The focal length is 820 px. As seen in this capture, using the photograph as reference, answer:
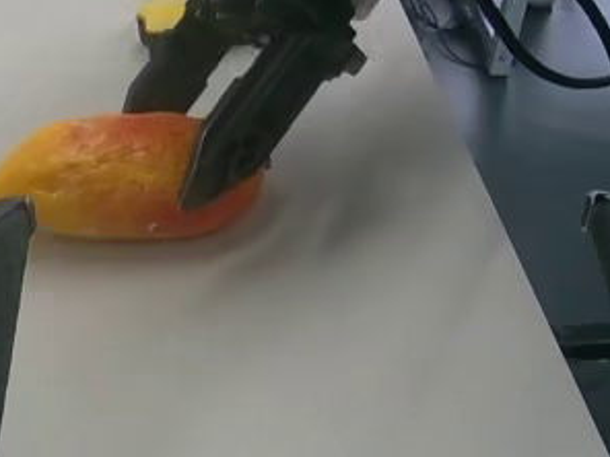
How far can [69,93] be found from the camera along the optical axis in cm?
38.2

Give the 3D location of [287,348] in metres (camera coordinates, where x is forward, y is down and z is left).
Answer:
(0.287, 0.041, 0.007)

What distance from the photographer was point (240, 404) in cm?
27.1

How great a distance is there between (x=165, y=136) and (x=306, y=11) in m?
0.07

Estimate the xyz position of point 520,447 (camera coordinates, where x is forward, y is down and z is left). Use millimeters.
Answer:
(267, 68, -66)

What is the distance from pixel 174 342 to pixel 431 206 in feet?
0.40

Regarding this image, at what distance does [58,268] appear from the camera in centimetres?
30.2

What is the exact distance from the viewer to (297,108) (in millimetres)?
301

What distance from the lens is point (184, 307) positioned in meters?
0.29

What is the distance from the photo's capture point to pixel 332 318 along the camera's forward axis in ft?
0.98

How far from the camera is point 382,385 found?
28.0 cm

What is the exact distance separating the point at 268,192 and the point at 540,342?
0.390 feet

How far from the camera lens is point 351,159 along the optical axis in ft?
1.17

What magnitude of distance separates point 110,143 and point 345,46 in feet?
0.31

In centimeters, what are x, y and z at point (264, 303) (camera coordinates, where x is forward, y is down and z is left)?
(30.0, 2.7, 1.5)

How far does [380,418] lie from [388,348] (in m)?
0.03

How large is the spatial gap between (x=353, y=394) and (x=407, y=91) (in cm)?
17.3

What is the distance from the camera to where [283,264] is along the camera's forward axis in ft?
1.02
